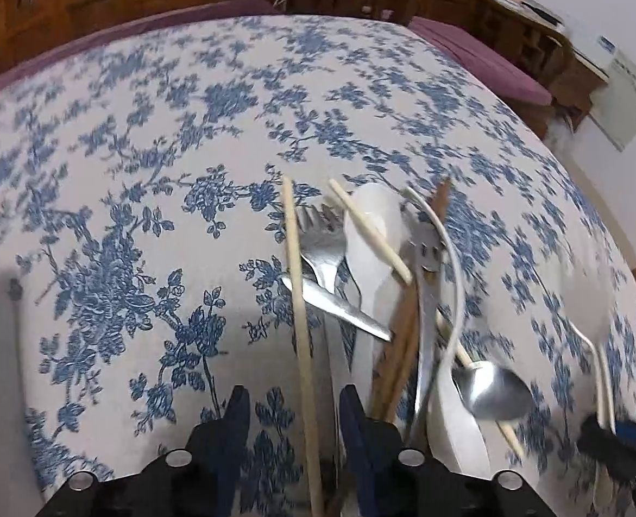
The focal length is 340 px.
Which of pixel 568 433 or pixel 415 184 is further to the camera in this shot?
pixel 415 184

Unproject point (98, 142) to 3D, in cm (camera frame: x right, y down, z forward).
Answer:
(-17.6, -10.4, 22.2)

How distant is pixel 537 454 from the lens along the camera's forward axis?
0.462ft

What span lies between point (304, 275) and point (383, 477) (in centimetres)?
11.4

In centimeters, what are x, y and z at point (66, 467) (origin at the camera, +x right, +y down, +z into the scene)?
(-12.1, 9.5, 10.2)

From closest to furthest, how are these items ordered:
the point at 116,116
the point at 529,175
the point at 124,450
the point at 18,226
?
1. the point at 124,450
2. the point at 18,226
3. the point at 116,116
4. the point at 529,175

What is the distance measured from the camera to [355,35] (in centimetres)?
41.6

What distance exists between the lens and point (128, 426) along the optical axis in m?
0.122

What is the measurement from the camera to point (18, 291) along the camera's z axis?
5.71 inches

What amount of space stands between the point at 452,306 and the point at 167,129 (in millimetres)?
243

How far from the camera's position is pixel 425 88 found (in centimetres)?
34.3

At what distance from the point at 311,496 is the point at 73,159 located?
0.286m

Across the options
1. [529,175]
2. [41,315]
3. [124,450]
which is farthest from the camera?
[529,175]

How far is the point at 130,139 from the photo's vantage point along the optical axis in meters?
0.226

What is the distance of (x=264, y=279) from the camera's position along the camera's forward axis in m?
0.174

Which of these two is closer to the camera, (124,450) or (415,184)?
(124,450)

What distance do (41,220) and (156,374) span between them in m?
0.150

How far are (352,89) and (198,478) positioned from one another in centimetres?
33.4

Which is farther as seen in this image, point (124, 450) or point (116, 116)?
point (116, 116)

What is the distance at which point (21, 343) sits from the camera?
5.09 inches

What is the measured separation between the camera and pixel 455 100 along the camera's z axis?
340mm

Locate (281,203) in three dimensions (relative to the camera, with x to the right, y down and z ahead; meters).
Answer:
(-0.022, -0.034, 0.205)

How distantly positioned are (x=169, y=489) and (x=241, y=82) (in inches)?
12.75
